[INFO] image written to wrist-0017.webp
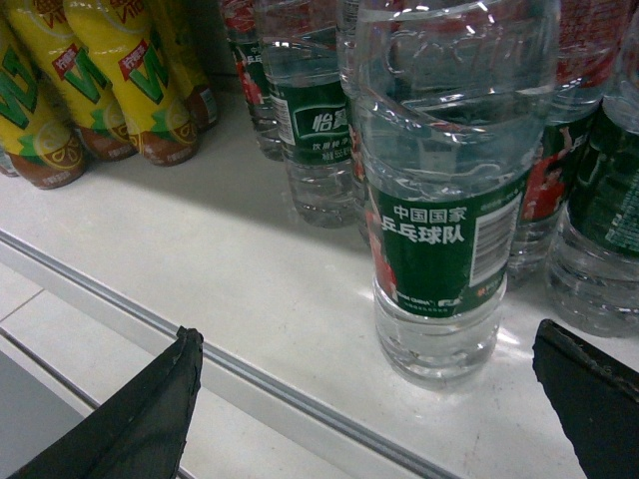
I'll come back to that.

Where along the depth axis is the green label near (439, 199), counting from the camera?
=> 0.118 meters
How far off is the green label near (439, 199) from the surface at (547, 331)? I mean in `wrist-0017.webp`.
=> 0.046 meters
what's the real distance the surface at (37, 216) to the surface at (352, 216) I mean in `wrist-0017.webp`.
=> 0.316 meters
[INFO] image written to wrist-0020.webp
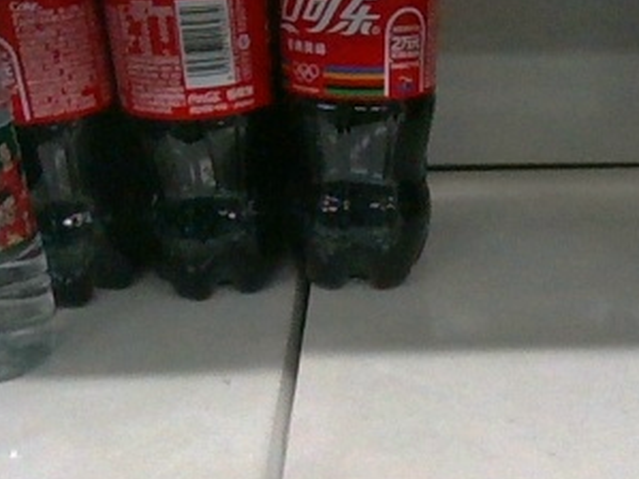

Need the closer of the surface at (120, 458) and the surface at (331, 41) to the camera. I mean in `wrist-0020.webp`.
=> the surface at (120, 458)
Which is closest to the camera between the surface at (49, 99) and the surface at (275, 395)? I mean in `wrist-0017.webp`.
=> the surface at (275, 395)
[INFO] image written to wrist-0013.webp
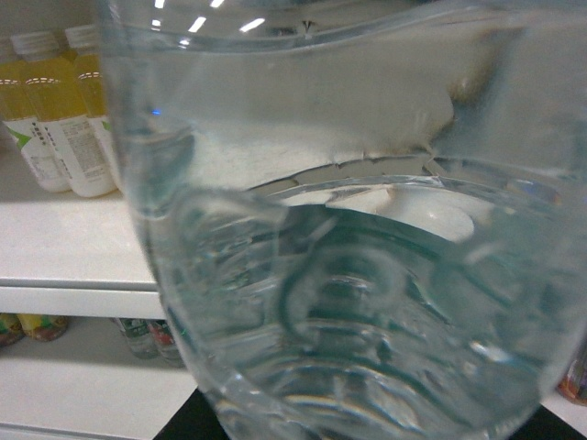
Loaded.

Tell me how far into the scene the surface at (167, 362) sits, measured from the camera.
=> 0.592 meters
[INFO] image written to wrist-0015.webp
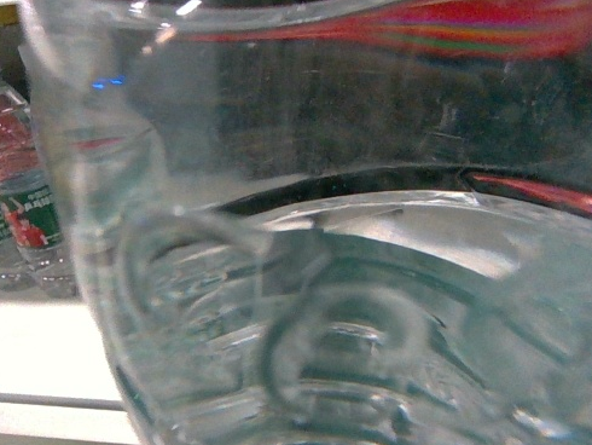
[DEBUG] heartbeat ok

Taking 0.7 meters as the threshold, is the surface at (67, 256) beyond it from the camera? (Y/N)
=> N
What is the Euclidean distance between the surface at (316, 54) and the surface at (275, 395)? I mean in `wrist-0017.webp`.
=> 0.195 meters
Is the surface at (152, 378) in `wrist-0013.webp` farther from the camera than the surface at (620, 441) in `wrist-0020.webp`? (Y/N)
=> Y
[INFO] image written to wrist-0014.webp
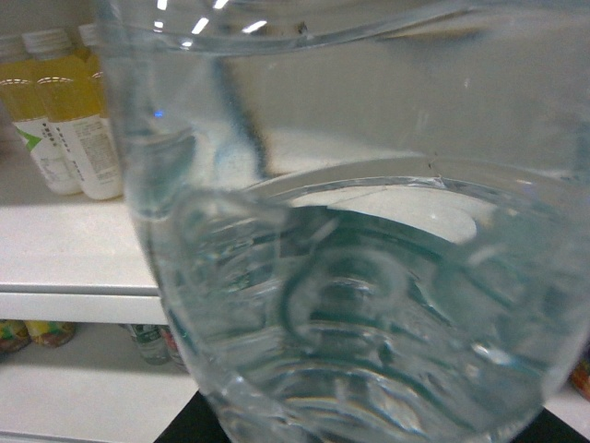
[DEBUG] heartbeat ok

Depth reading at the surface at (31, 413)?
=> 0.561 meters
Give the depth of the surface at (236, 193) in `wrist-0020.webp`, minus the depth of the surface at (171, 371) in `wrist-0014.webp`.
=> -0.132 meters
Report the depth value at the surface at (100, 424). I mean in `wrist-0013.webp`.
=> 0.527 meters
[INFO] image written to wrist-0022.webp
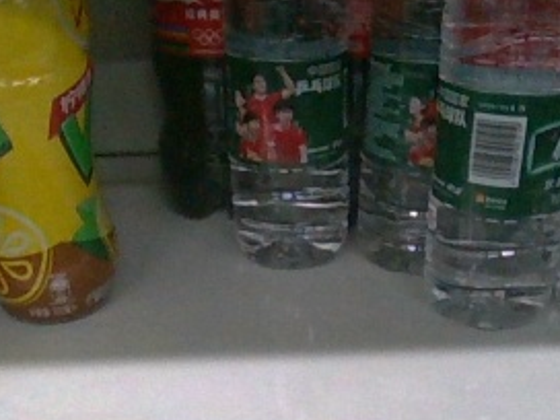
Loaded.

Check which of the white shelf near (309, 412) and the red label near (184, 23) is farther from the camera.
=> the red label
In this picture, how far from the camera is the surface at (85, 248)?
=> 0.403 meters
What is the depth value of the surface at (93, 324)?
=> 0.412 meters
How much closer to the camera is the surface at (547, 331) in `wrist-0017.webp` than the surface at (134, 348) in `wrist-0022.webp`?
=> 0.297 meters
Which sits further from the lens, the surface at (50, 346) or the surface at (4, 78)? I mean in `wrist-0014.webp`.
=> the surface at (50, 346)
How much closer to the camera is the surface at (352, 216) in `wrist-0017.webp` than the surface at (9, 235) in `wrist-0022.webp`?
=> 0.085 meters
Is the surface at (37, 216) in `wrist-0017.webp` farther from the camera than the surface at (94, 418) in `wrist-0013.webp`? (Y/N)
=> N
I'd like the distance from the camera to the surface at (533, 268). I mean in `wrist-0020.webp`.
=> 0.477 meters
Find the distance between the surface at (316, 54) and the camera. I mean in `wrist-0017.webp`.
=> 0.225 meters
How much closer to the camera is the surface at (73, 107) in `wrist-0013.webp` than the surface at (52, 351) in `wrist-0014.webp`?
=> 0.253 meters
